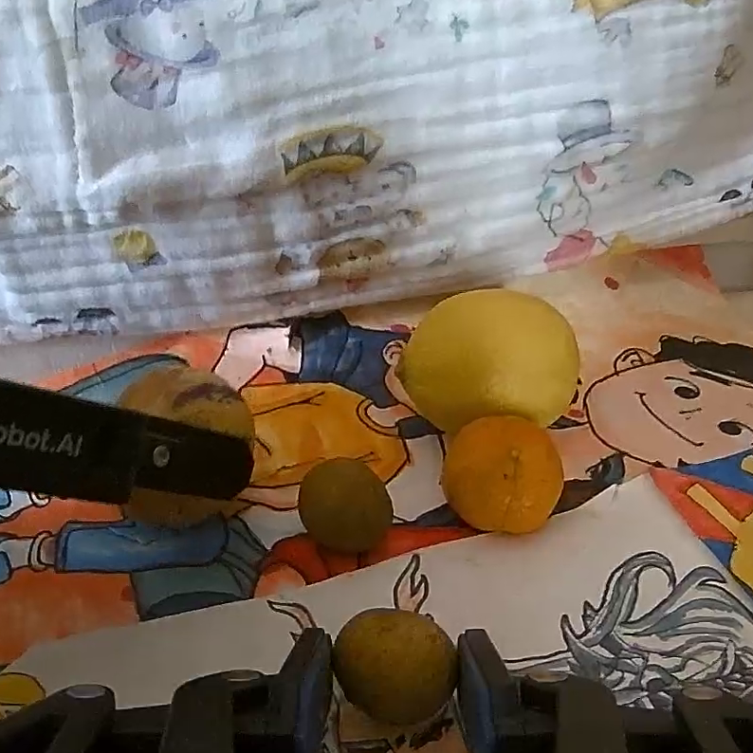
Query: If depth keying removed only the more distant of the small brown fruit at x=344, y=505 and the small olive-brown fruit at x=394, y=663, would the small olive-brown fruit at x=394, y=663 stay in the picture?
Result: yes
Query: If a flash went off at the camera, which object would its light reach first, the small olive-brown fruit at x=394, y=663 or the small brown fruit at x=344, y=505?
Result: the small olive-brown fruit
